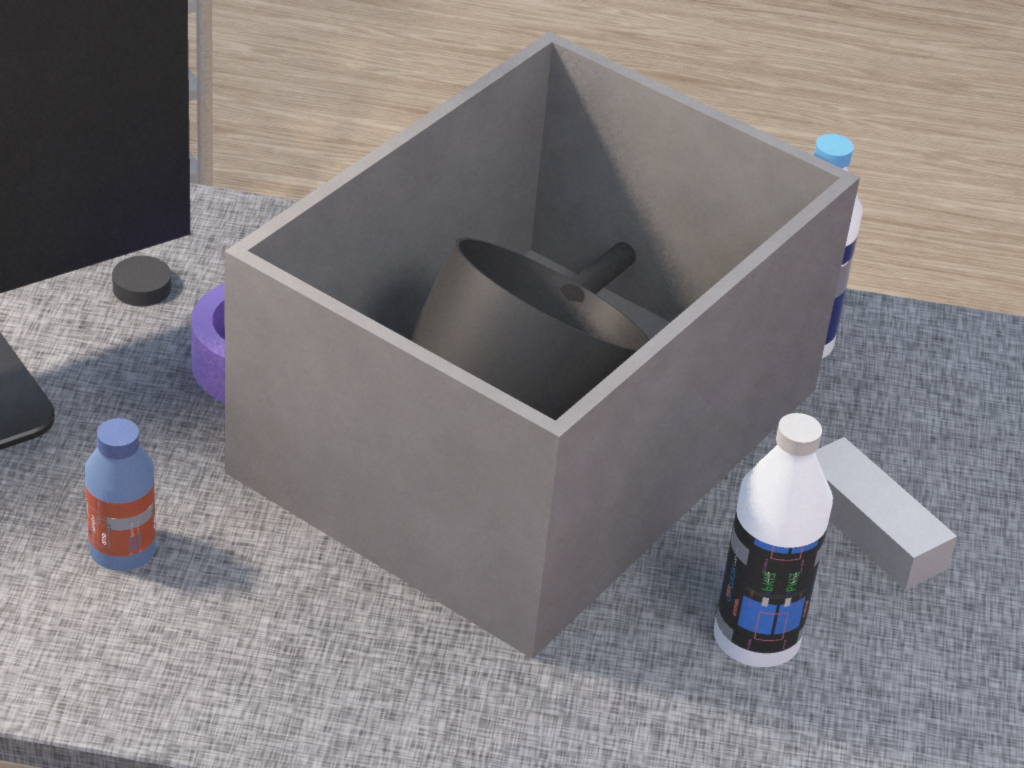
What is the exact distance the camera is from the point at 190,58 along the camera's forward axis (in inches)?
153.05

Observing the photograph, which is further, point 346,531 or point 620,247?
point 620,247

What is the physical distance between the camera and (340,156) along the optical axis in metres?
3.718

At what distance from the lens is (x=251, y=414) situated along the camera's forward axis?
1837mm

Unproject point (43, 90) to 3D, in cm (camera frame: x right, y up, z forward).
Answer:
(-35.0, 21.9, 181.4)

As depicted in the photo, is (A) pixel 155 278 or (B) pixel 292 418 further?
(A) pixel 155 278

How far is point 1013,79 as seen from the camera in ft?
13.211

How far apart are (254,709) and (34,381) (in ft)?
1.258

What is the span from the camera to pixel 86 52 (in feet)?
5.955

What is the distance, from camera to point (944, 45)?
4.090 metres

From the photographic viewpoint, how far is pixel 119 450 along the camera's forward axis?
1745mm

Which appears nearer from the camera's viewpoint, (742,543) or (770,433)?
(742,543)

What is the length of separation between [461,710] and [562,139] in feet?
1.790

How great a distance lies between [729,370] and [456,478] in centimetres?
24.9

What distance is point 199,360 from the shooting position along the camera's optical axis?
1957 millimetres

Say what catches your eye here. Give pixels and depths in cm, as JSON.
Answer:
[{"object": "bottle", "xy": [775, 549], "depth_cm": 170.8}, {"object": "cap", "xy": [141, 281], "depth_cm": 204.4}]

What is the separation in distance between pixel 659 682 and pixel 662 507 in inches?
5.97

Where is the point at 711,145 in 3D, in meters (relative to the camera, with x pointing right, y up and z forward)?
(0.160, 0.191, 1.948)
